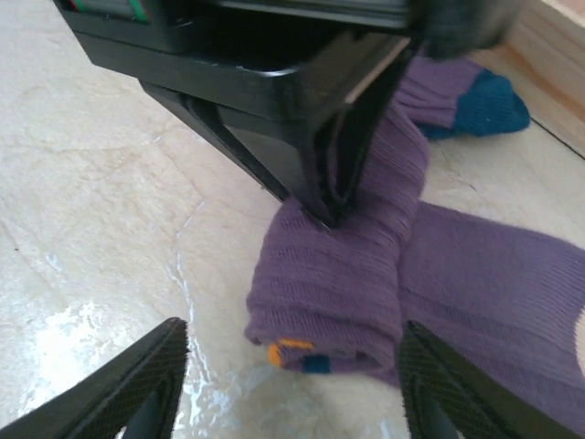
Input: Depth to the spot at pixel (380, 220), please. Answer in inches.
Output: 5.2
Input: How far away from the viewer does the roll seen at (338, 284) sit? Answer in inches.
Output: 4.5
Input: Which one is closer up, the spot at pixel (345, 298) or the spot at pixel (177, 254)?
Output: spot at pixel (345, 298)
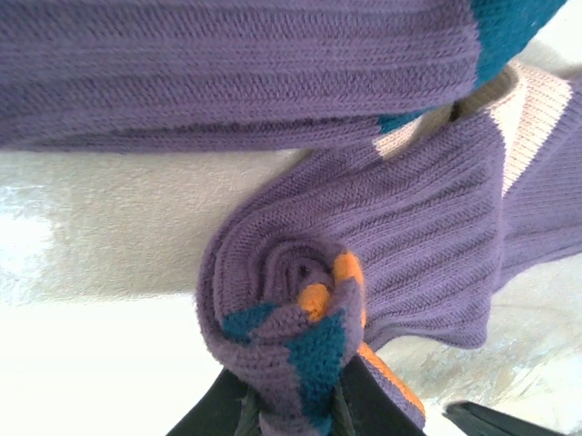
Input: Depth to the spot at pixel (225, 185), please. Answer in inches.
Output: 3.7
Input: How far away from the viewer does the tight roll seen at (291, 318) sit? Answer in inches.
Output: 2.7
Input: Which one is closer up, the spot at pixel (444, 358) or the spot at pixel (131, 259)?
Output: spot at pixel (131, 259)
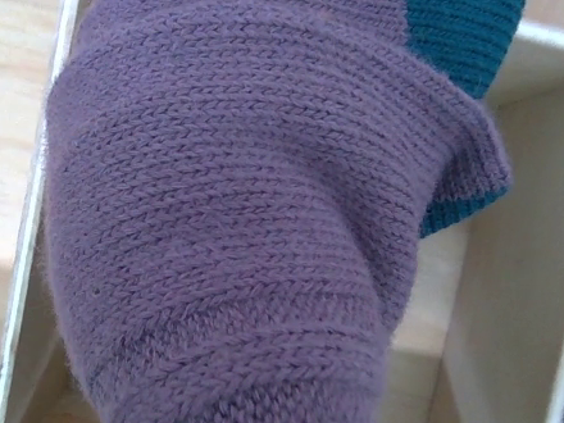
Input: Depth to the spot at pixel (365, 22), please. Answer in inches.
Output: 2.7
Input: How far away from the viewer does the spot at pixel (67, 158) sit? Answer in inches.
Output: 2.5
